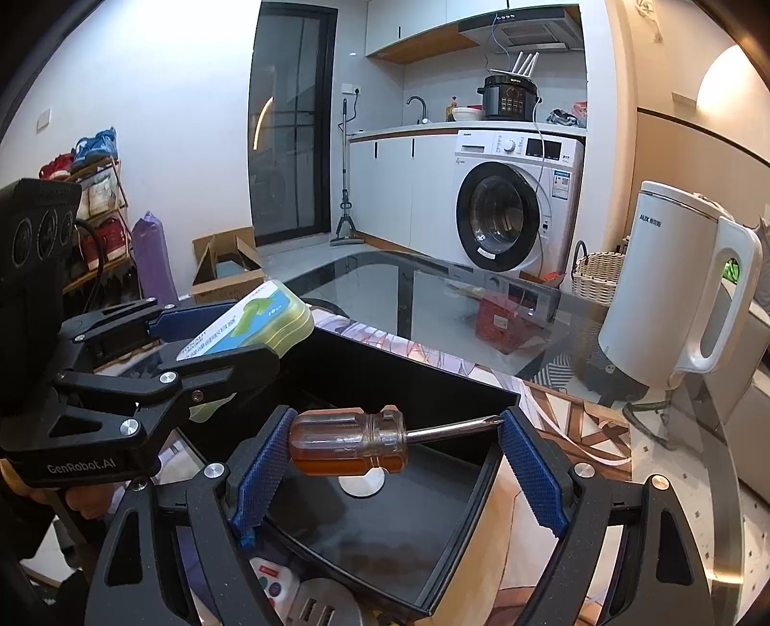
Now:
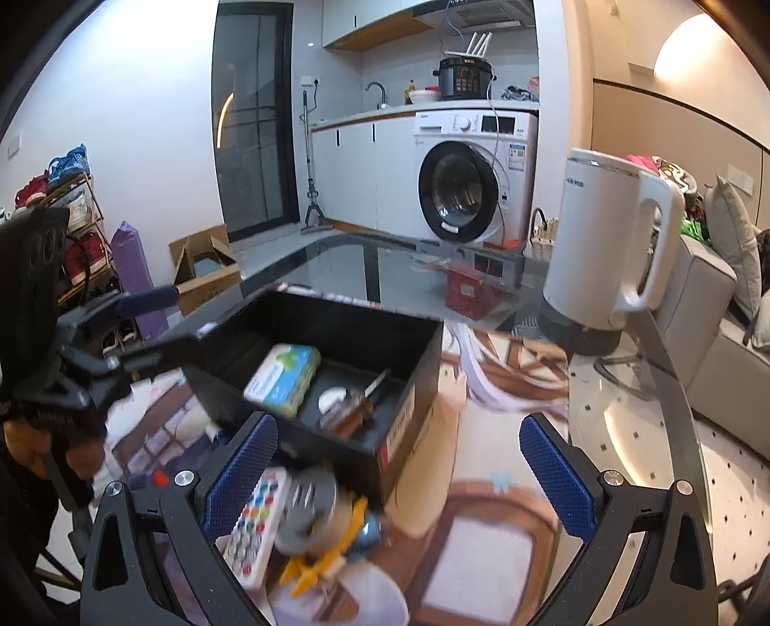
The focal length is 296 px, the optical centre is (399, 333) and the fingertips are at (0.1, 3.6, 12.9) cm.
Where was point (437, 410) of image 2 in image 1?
[490, 496]
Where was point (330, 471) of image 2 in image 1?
[354, 594]
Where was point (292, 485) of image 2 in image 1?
[299, 592]
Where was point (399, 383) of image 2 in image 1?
[452, 461]
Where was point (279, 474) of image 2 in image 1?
[283, 575]
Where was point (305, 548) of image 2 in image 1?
out of view
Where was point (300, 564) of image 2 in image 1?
out of view
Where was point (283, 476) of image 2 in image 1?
[287, 580]
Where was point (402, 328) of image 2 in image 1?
[465, 395]
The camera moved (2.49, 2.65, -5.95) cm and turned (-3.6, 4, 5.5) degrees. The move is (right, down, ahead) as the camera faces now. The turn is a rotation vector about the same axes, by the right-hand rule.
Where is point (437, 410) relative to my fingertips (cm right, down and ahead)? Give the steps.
Same point in image 1: (490, 496)
Lens distortion: too large to triangulate
Depth ≈ 23.8 cm
Right of the camera ≈ 3.1 cm
Down from the camera ≈ 6.4 cm
From the fingertips = (right, down, depth) - fingertips = (3.1, 6.4, 23.8) - (0.1, 3.6, 12.9) = (3.0, 2.8, 10.9) cm
Between the fingers? no
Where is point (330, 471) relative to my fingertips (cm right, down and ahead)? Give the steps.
Same point in image 1: (354, 594)
Lens distortion: too large to triangulate
Depth ≈ 15.5 cm
Right of the camera ≈ -4.0 cm
Down from the camera ≈ 8.0 cm
From the fingertips = (right, down, depth) - fingertips = (-4.0, 8.0, 15.5) - (0.1, 3.6, 12.9) = (-4.1, 4.4, 2.6) cm
Between the fingers? no
